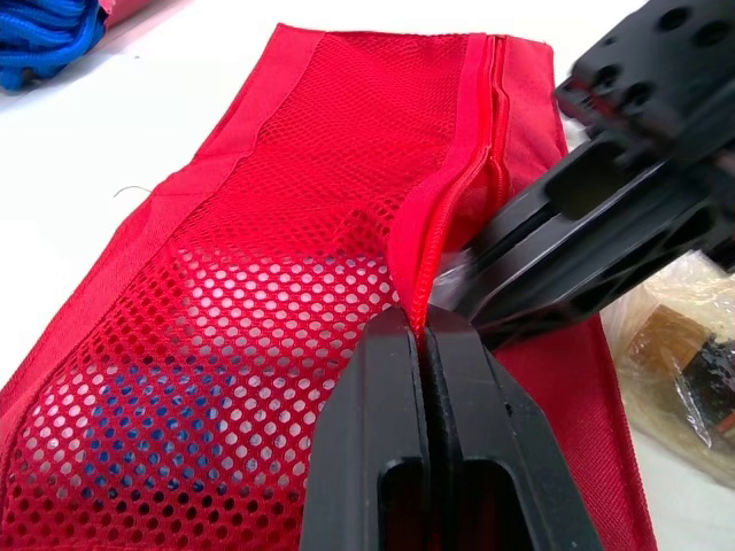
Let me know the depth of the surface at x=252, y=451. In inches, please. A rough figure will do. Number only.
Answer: 4
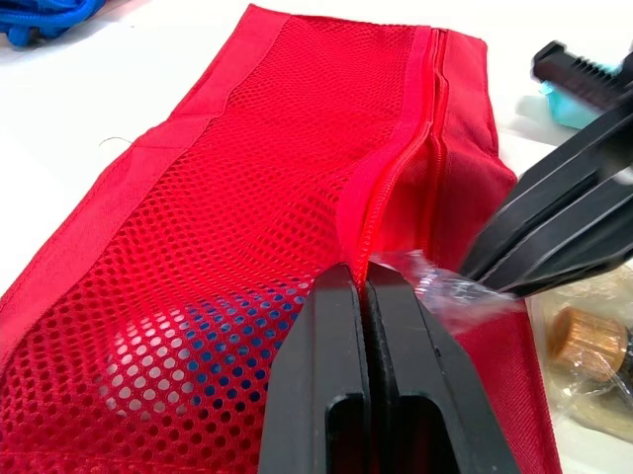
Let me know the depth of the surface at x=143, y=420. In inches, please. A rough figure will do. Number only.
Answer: 4
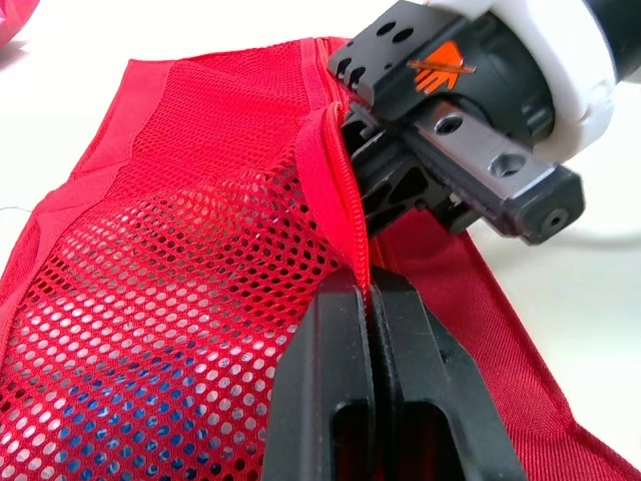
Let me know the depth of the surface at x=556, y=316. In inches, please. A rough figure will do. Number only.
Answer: 5
